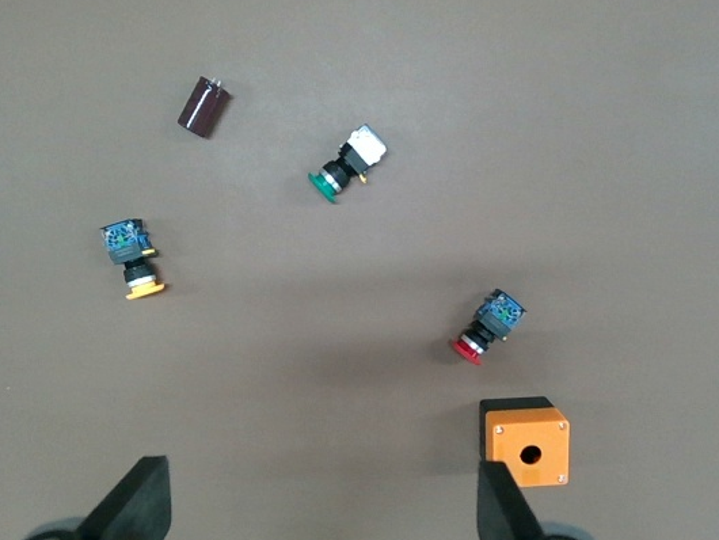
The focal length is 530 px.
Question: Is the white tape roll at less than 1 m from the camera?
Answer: I'd need a view that shows the white tape roll, and this one doesn't.

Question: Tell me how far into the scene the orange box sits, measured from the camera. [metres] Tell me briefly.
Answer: The distance from the camera to the orange box is 0.522 m.

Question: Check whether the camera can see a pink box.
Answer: nope

